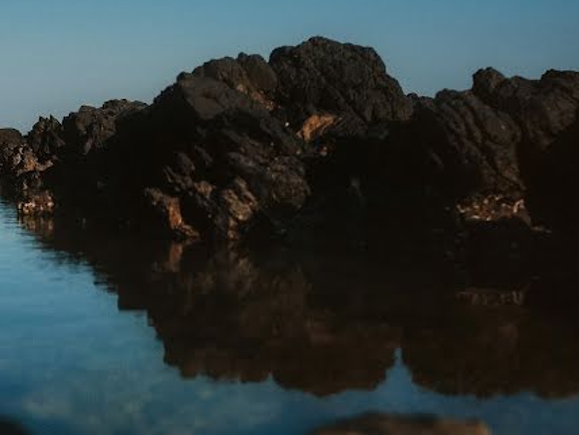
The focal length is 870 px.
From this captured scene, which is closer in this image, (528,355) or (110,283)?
(528,355)

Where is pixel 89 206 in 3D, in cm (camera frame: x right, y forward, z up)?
(-417, 1783, 23)

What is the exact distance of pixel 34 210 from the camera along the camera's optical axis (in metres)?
17.0

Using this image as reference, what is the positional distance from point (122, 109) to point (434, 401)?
18.0 meters

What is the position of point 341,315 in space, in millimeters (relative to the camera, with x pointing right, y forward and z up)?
(427, 7403, -819)

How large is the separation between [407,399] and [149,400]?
1503 millimetres

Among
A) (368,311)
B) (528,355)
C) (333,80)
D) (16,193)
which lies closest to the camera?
(528,355)

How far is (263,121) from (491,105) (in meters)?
3.36

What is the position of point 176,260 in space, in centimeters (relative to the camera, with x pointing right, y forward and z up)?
(-137, 1049, -53)

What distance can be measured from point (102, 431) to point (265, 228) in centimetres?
867

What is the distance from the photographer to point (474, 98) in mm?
12172

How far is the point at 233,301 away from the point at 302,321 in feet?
3.41

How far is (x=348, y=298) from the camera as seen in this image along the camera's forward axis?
811 cm

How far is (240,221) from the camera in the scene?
1274 cm

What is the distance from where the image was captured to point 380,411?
4.72 metres

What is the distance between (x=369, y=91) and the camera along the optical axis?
53.6 ft

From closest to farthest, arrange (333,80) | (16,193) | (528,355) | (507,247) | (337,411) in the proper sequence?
1. (337,411)
2. (528,355)
3. (507,247)
4. (333,80)
5. (16,193)

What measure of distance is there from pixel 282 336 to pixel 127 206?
8991 mm

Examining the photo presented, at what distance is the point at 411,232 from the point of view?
1226 centimetres

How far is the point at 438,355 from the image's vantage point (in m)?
6.12

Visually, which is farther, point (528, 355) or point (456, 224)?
point (456, 224)

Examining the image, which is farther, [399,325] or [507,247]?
[507,247]

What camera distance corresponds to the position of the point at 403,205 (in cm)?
1257
